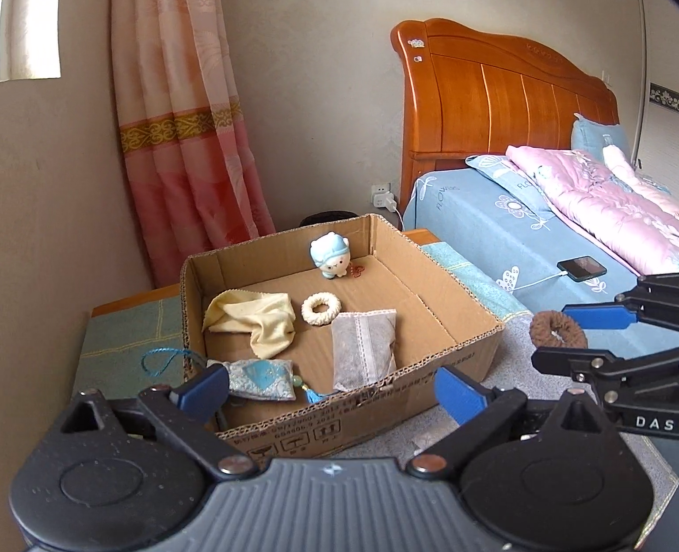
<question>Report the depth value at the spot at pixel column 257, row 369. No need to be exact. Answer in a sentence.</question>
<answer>It's about 11in away.</answer>
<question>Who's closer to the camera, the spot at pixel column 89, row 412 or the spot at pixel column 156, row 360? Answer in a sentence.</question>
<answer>That would be the spot at pixel column 89, row 412.</answer>
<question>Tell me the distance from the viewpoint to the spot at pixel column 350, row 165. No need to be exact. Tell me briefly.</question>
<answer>Estimated at 50in.</answer>
